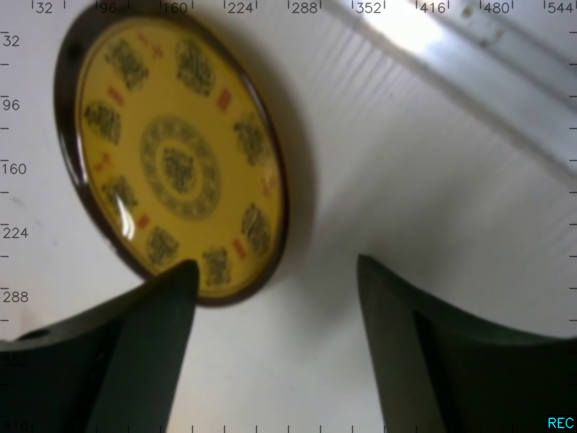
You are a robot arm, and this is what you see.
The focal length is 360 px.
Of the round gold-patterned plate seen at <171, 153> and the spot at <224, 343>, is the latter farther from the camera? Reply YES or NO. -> YES
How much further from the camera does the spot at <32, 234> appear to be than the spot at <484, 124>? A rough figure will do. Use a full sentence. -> From the viewpoint, the spot at <32, 234> is farther than the spot at <484, 124> by approximately 0.21m.
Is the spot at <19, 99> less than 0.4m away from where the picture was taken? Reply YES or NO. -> YES
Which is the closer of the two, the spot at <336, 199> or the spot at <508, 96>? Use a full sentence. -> In this photo, of the spot at <336, 199> and the spot at <508, 96>, the one closer to the camera is the spot at <508, 96>.
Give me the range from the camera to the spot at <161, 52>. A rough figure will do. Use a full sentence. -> The scene depth at the spot at <161, 52> is 0.15m.
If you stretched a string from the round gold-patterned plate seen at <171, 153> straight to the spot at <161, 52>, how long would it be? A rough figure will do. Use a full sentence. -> The distance of the round gold-patterned plate seen at <171, 153> from the spot at <161, 52> is about 0.05m.
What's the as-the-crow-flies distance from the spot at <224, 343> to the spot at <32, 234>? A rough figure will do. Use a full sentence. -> The 3D distance between the spot at <224, 343> and the spot at <32, 234> comes to 0.22m.
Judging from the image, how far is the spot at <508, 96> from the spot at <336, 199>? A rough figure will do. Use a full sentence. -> The distance separating the spot at <508, 96> and the spot at <336, 199> is roughly 0.07m.
